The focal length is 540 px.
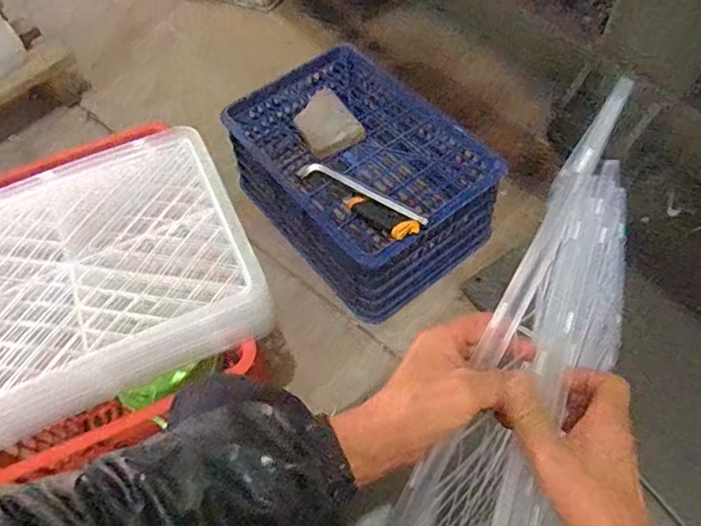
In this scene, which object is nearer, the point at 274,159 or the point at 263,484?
the point at 263,484

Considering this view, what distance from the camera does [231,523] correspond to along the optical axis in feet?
1.07

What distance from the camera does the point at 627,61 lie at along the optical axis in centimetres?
103.5

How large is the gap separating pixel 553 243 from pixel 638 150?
0.75 metres

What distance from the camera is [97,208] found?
706mm

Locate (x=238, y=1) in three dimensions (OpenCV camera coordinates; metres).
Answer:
(-0.313, -0.736, 1.489)

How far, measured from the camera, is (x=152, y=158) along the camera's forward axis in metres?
0.74

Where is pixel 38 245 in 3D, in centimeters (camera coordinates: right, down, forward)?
(-39.8, -2.3, 68.0)

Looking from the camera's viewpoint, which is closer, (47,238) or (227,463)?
(227,463)

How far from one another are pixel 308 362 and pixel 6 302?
0.50m

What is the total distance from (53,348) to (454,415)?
1.517 ft

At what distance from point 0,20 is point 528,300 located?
1.30 m

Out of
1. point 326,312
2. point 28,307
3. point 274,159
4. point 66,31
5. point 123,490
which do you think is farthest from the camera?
point 66,31

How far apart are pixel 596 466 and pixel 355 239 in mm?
601

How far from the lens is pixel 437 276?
998 millimetres

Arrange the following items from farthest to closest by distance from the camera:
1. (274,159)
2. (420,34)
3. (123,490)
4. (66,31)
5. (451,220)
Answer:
(66,31), (420,34), (274,159), (451,220), (123,490)

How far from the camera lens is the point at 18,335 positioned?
615mm

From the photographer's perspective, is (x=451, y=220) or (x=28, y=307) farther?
(x=451, y=220)

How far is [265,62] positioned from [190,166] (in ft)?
2.73

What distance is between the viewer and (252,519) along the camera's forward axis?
0.33 metres

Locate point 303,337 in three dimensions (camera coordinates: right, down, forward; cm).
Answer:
(-8.7, 13.8, 100.2)

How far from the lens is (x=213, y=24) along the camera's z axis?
4.868ft

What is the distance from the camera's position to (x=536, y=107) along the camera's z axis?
1.17m
